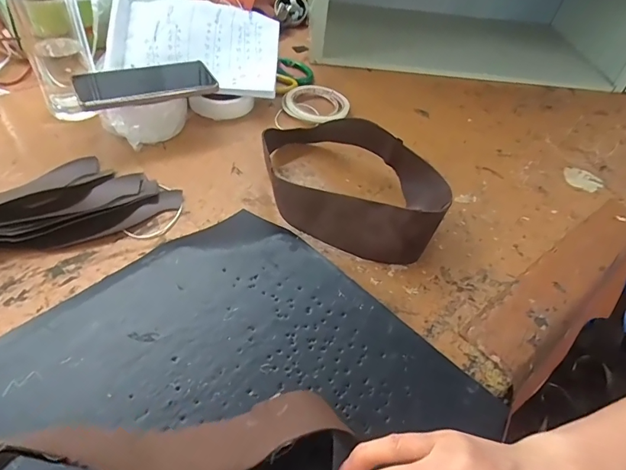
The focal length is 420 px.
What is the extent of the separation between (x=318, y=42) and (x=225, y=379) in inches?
22.90

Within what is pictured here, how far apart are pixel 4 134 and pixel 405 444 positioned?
1.863ft

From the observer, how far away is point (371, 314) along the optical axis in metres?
0.372

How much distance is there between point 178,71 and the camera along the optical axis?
55.8cm

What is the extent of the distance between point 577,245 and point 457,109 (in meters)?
0.310

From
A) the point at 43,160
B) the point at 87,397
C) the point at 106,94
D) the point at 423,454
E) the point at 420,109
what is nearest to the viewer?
the point at 423,454

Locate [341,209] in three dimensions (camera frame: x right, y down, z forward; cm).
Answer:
(2.9, -2.6, 42.7)

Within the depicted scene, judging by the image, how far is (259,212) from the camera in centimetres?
47.6

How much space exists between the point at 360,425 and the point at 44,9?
57.3 centimetres

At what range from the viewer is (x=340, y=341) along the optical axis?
35.0 cm

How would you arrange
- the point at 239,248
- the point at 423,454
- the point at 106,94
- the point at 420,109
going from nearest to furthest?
the point at 423,454, the point at 239,248, the point at 106,94, the point at 420,109

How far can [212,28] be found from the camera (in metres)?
0.599

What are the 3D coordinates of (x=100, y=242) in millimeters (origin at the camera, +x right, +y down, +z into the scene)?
(-211, 7, 418)

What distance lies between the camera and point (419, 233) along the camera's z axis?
0.417 meters

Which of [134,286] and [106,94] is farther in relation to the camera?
[106,94]

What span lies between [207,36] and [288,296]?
0.424 meters

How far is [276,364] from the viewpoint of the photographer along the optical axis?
0.332m

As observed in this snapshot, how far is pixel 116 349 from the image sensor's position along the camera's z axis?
32.6 cm

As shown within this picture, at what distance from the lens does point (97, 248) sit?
0.413m

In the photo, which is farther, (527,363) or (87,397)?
(527,363)

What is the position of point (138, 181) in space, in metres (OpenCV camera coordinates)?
(-0.196, -0.060, 0.473)

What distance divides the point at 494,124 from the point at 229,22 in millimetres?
436
